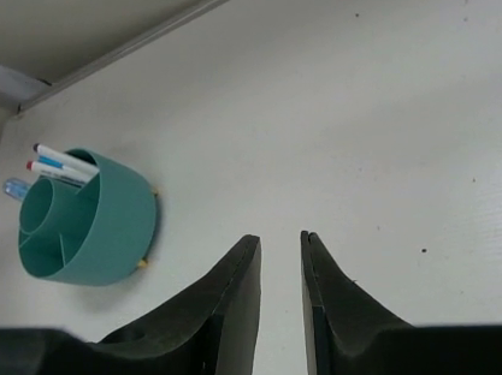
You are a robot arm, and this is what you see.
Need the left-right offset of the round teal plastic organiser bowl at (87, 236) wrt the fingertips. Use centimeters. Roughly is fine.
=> Left 20 centimeters.
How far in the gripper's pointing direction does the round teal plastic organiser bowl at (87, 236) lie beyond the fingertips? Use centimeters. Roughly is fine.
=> 18 centimeters.
